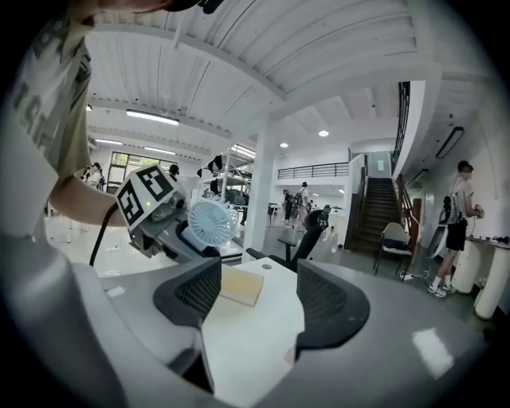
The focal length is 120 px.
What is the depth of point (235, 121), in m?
2.51
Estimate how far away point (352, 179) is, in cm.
236.3
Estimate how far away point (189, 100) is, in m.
1.78
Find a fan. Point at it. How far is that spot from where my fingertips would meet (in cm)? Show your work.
Where the fingertips would meet: at (250, 256), depth: about 10.7 cm
Fan: at (211, 224), depth: about 15.1 cm
Ahead = object depth - fingertip depth = 15.1 - 10.7 = 4.4 cm
Right of the fingertips: about -5.5 cm
Down from the fingertips: about -2.1 cm
Distance = sqrt(ahead^2 + right^2 + down^2) = sqrt(4.4^2 + (-5.5)^2 + (-2.1)^2) = 7.3 cm
